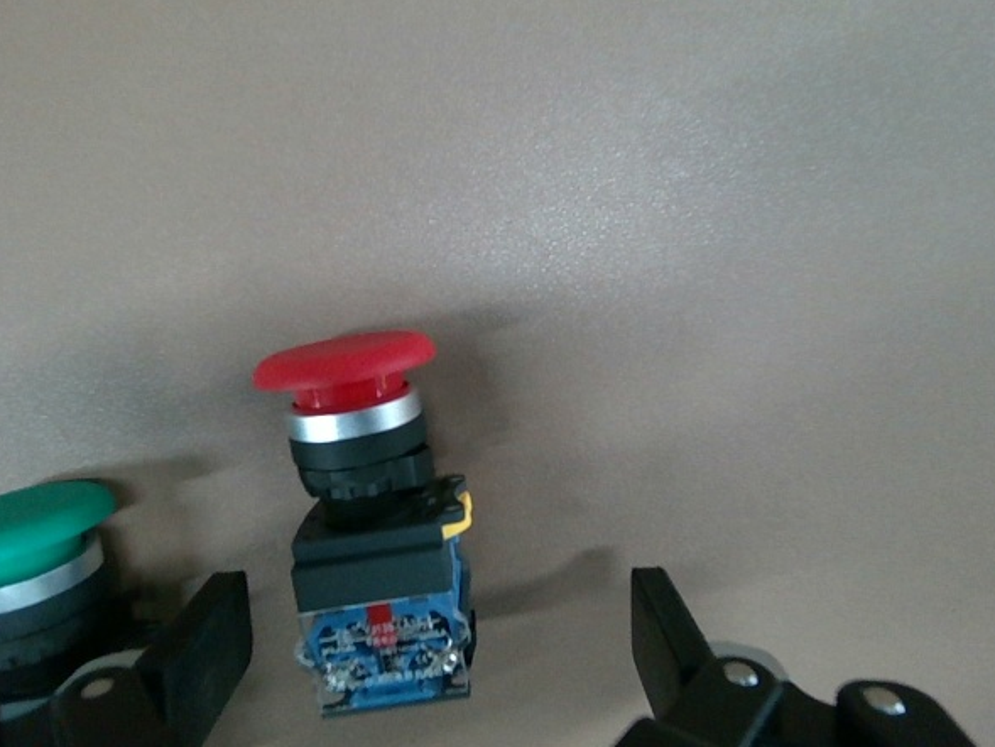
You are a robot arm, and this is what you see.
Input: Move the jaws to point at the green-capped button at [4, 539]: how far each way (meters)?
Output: It needs 0.089 m to the left and 0.022 m up.
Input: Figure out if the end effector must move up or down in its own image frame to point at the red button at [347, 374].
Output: Should be up.
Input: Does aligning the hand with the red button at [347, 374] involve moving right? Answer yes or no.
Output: No.
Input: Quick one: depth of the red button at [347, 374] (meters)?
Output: Roughly 0.136 m from the viewpoint.
